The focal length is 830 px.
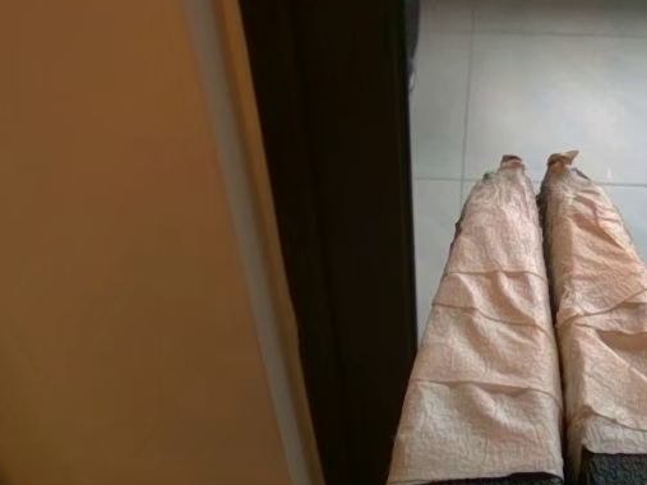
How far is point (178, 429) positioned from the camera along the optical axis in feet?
2.453

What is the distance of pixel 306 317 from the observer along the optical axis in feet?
2.468

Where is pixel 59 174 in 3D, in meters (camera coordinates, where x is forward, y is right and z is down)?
(0.563, -0.164, -0.043)

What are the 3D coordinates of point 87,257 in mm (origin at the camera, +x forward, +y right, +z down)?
(613, -160, 10)

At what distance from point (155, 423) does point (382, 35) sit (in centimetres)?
39.3

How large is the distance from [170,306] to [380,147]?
193 mm

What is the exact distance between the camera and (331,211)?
2.206 feet

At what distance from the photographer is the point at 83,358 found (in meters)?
0.697

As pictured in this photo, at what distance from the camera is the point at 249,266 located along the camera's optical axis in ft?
2.025

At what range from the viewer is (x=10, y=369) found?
72.5 centimetres

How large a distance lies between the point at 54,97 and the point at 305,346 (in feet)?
1.140

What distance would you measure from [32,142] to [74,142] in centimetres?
2.7

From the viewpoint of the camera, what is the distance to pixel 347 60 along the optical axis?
574 millimetres

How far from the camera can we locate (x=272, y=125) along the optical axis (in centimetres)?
60.5

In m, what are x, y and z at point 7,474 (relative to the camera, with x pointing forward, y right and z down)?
(0.846, -0.293, 0.219)

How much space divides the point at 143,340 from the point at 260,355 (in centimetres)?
9.0

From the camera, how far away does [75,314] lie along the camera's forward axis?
0.659 meters
